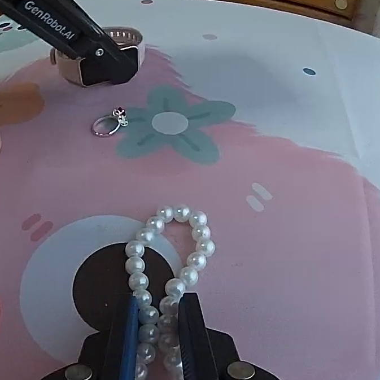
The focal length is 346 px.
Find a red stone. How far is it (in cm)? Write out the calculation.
Position in the image: (108, 123)
Endpoints: (93, 134), (126, 114)
Span in the image = sqrt((126 - 93)^2 + (134 - 114)^2) = 39 px
Actual span ≈ 2.3 cm
Distance from the camera = focal length * actual span / span in the image = 346 * 2.3 / 39 = 20.4 cm
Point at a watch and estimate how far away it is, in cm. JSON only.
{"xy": [125, 33], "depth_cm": 23.7}
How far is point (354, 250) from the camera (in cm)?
14.7
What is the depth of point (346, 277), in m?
0.139
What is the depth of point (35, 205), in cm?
16.4
